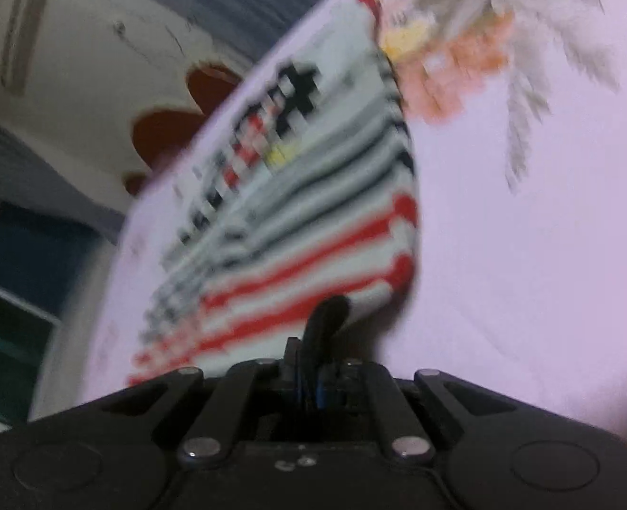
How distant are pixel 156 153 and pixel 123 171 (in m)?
0.390

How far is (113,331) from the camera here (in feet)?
2.363

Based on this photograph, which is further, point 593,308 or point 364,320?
point 364,320

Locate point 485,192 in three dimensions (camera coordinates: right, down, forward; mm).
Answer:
(82, -30, 151)

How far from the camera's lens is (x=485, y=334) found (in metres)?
0.124

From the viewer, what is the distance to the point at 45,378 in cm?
159.3

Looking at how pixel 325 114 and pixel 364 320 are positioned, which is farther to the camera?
pixel 325 114

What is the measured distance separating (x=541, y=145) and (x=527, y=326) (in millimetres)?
84

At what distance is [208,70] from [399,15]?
1768mm

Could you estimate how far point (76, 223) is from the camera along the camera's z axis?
7.135ft

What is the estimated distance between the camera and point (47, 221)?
1.991 metres

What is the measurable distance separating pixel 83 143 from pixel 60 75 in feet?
1.945

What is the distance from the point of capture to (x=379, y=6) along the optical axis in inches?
14.15

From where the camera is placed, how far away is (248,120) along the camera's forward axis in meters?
0.551

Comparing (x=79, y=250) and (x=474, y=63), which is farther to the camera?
(x=79, y=250)

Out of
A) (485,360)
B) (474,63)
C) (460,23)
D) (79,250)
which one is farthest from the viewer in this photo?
(79,250)

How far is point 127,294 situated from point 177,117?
1.606m

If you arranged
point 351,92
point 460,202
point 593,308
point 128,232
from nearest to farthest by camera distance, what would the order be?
point 593,308 < point 460,202 < point 351,92 < point 128,232

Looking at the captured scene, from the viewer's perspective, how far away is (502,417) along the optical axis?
59 mm

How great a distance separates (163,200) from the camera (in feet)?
2.916

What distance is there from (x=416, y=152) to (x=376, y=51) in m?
0.164

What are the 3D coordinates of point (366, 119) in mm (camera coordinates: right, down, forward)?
(41, -103, 251)

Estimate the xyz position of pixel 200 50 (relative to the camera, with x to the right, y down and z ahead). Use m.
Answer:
(-0.624, -1.144, 1.646)
